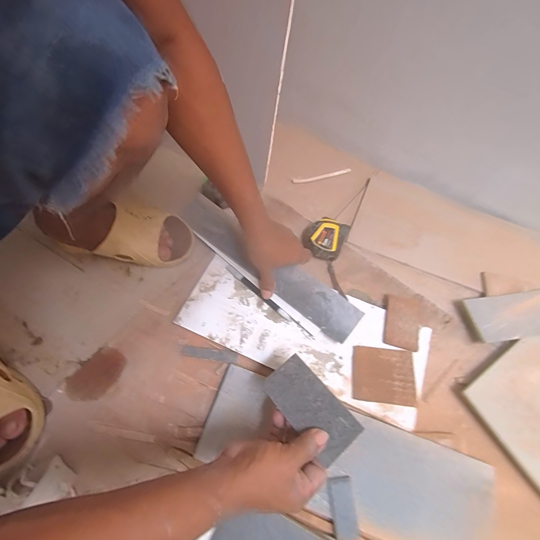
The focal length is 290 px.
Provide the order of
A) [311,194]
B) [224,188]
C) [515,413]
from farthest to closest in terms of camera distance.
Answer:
1. [311,194]
2. [515,413]
3. [224,188]

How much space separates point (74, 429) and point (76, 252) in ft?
0.99

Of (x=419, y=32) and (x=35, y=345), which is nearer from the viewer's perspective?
(x=419, y=32)

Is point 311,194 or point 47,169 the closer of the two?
point 47,169

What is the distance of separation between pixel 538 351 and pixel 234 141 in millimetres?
577

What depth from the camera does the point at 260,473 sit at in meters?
0.28

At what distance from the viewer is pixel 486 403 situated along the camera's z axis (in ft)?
1.42

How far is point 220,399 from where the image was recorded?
16.67 inches

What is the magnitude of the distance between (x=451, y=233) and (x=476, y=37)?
359 mm

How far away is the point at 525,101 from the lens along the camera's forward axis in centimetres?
36.2

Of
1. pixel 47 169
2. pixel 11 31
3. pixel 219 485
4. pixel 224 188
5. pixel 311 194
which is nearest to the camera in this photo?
pixel 11 31

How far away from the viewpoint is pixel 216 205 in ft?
1.81

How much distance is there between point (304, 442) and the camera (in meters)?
0.32

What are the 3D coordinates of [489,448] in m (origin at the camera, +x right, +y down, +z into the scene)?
(0.314, 0.255, 0.413)

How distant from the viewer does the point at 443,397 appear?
1.476 feet

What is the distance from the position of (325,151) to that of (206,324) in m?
0.49

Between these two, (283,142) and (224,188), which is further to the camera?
(283,142)

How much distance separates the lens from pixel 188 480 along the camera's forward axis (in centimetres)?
26.6

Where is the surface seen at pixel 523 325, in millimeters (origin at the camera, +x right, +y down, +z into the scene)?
(430, 95, 490)

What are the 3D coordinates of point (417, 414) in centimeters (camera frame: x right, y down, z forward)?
(21.9, 21.5, 43.0)

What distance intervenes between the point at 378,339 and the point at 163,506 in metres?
0.36

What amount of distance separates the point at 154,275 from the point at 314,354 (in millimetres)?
321

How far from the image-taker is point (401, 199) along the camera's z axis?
2.076 ft
